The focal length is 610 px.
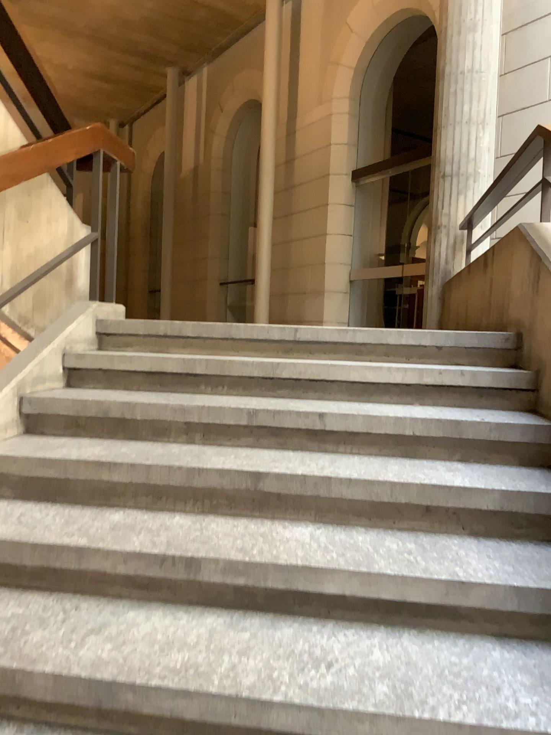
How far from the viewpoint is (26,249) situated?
2.66 m

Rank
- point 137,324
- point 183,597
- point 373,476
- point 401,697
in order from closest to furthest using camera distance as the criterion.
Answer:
point 401,697, point 183,597, point 373,476, point 137,324

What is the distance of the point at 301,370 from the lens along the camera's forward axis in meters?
2.54

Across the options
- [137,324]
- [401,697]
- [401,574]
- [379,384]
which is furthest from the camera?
[137,324]

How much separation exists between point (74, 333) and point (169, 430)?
2.46 feet

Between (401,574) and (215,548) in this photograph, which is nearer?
(401,574)

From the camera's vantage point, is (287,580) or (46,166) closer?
(287,580)

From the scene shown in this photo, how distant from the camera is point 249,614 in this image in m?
1.57

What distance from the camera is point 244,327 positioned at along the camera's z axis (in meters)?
2.89

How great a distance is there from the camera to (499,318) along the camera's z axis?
10.0ft

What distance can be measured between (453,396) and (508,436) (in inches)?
13.0

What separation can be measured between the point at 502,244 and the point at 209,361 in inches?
61.9

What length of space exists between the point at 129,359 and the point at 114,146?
1198 mm

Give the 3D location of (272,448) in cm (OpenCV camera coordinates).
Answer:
(-1, 31, 213)

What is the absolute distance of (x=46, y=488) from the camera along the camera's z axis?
2.02 m

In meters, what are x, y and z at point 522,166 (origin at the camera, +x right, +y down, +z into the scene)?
(1.37, -1.06, 3.38)

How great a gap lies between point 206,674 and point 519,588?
2.49 feet

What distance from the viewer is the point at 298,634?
1.48m

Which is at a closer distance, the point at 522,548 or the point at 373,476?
the point at 522,548

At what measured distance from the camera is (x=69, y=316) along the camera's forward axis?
2.89 m

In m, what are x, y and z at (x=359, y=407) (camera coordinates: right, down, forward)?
(0.31, 0.18, 2.26)

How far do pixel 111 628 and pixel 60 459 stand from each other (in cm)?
69

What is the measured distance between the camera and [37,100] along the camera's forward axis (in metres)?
2.76
